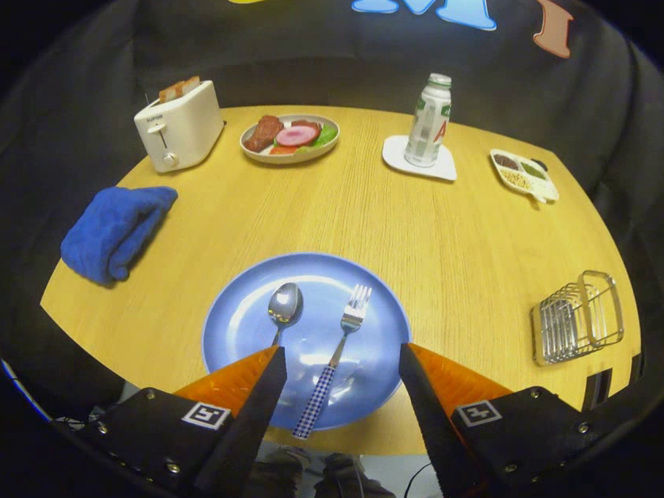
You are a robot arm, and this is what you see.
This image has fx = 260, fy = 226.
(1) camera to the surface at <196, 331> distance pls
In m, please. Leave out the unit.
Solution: 0.25
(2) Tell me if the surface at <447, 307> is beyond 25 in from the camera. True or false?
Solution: false
